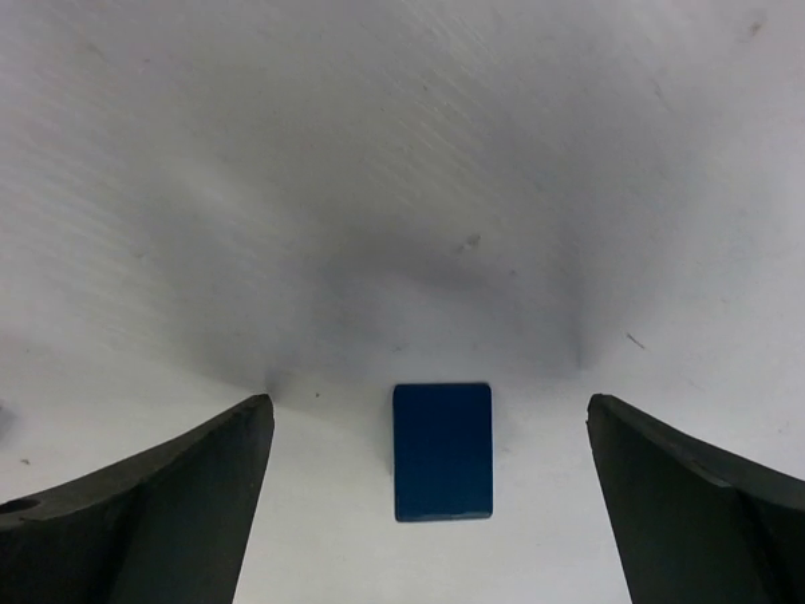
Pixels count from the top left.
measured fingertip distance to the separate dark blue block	1.9 cm
